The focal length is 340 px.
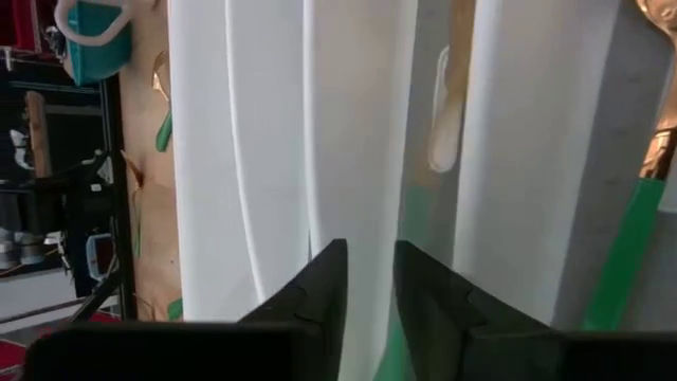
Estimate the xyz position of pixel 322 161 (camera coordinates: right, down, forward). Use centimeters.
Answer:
(-0.6, -1.1, 12.1)

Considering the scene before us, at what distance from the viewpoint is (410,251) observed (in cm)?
9.4

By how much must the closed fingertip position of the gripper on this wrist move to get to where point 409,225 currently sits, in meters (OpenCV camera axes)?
(0.017, -0.006, 0.027)

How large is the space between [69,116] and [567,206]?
287.0 cm

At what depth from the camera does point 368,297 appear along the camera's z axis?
13.8cm

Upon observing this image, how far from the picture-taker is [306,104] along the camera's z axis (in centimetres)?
11.7

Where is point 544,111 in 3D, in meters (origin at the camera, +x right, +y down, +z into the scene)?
(0.057, -0.023, 0.095)

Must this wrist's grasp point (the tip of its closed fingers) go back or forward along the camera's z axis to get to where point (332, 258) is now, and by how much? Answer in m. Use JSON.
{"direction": "back", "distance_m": 0.022}

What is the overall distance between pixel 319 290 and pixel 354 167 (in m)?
0.062

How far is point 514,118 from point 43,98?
114.24 inches

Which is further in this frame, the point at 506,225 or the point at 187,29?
the point at 187,29

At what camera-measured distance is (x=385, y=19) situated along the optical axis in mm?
114

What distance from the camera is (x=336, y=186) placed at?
0.124 m

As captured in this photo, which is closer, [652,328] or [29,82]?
[652,328]

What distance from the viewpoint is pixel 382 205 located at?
0.132 m

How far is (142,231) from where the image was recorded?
561mm

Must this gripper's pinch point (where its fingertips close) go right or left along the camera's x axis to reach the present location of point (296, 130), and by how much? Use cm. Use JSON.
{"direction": "left", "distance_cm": 3.1}

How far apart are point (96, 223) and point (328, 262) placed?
0.682m

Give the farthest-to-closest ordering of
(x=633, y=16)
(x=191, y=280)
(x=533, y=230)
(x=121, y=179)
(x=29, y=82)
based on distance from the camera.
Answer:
(x=29, y=82)
(x=121, y=179)
(x=191, y=280)
(x=533, y=230)
(x=633, y=16)

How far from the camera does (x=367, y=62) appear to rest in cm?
11.7

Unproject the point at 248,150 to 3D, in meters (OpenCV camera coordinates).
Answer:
(-0.044, -0.020, 0.162)

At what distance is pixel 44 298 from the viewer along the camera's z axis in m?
3.430

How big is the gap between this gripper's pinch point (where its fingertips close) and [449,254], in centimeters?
3.2

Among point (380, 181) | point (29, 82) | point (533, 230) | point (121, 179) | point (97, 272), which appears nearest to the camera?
point (533, 230)

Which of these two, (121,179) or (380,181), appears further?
(121,179)

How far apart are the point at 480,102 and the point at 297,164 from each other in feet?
0.301

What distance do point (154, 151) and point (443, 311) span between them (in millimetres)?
465
